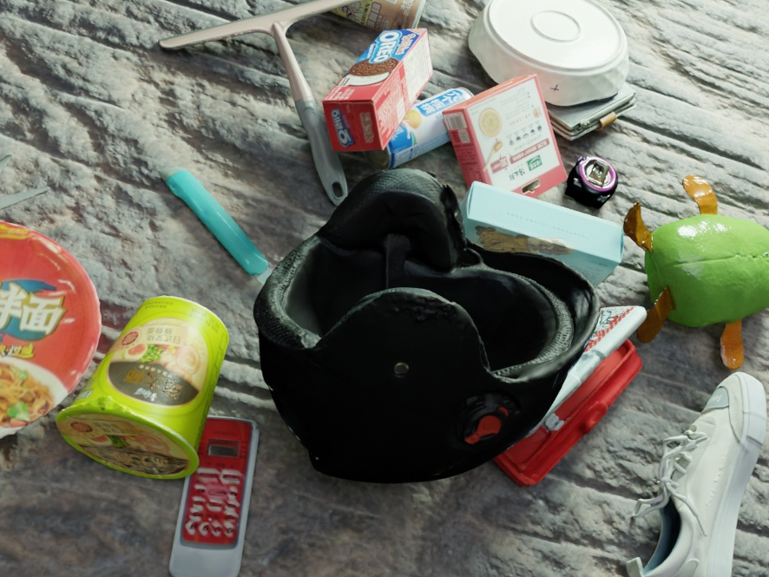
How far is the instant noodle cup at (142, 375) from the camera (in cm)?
65.4
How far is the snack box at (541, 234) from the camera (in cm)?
84.3
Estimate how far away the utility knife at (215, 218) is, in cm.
77.7
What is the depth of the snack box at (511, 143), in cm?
88.9
